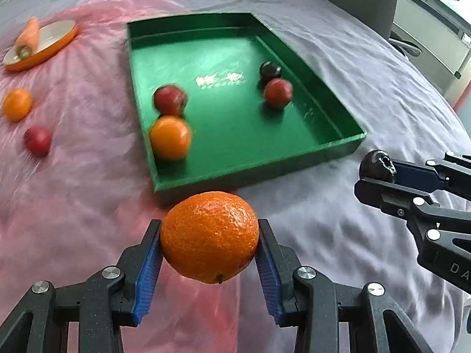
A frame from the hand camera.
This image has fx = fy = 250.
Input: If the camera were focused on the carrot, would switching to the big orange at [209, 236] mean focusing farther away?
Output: No.
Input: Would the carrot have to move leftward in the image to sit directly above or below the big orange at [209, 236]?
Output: No.
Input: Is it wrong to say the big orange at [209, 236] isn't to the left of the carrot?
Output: No.
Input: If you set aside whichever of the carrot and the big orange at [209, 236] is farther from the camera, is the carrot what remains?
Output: No.
